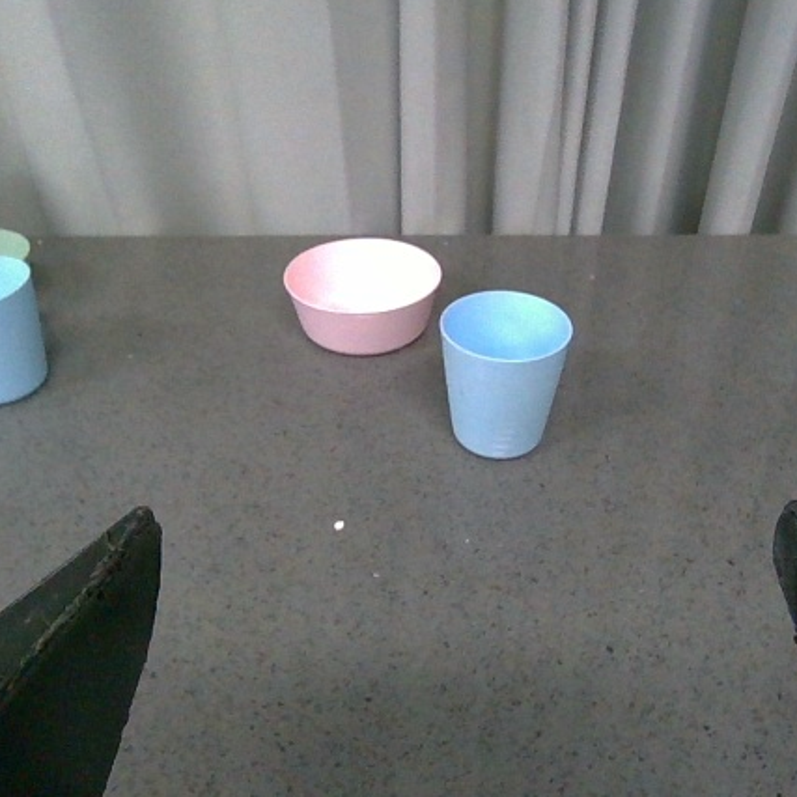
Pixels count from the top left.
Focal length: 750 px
- camera range to the cup seen at 504,338 (metres): 0.481
- the cup seen at 504,338 real width (metres): 0.065
- the cup seen at 504,338 real-world length (metres): 0.105
